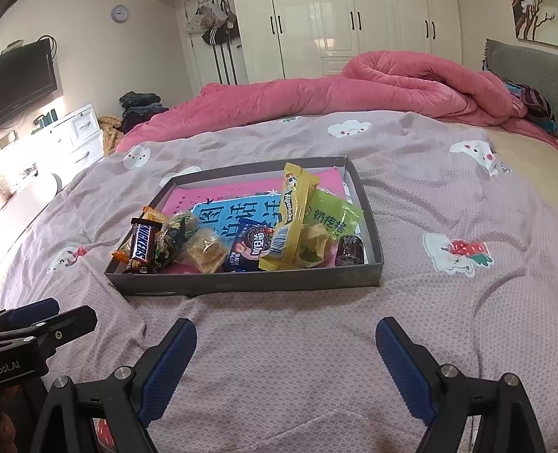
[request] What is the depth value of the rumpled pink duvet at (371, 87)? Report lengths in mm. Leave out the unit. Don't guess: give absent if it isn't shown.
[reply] 676
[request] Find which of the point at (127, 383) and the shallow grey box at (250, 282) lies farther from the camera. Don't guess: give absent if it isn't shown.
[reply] shallow grey box at (250, 282)
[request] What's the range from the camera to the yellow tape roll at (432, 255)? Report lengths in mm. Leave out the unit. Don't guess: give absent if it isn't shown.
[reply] absent
